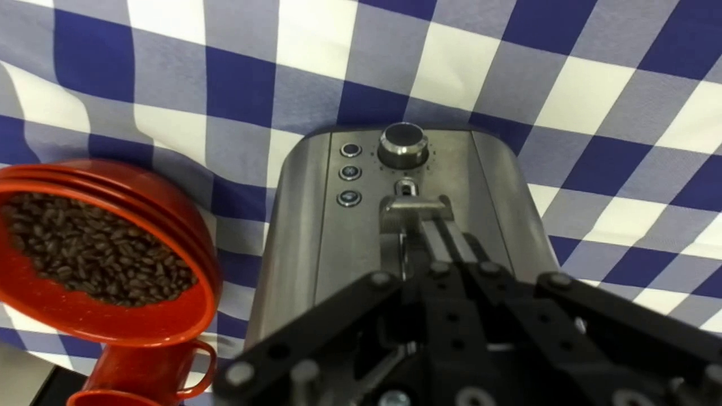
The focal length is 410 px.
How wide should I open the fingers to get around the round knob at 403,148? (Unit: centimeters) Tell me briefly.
In reality, the round knob at 403,148 is 2.5 cm wide.
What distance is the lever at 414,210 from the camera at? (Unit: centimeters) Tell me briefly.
The lever at 414,210 sits 16.9 cm from the camera.
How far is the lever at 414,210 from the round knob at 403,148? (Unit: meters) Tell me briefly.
distance from the lever at 414,210 to the round knob at 403,148 is roughly 0.044 m
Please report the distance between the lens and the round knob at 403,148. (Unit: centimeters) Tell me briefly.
From the viewpoint of this photo, the round knob at 403,148 is 20.1 cm away.
